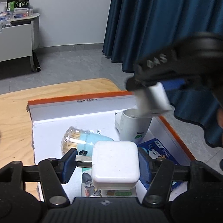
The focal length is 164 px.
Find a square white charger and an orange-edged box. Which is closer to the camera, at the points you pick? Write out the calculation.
Square white charger: at (115, 165), depth ≈ 12.8 cm
Orange-edged box: at (72, 108), depth ≈ 30.4 cm
Compare the depths: 12.8 < 30.4
Answer: square white charger
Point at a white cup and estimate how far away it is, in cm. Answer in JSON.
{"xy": [132, 125], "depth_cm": 24.9}
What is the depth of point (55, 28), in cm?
134.5
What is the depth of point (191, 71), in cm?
10.2
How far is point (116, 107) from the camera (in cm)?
34.0
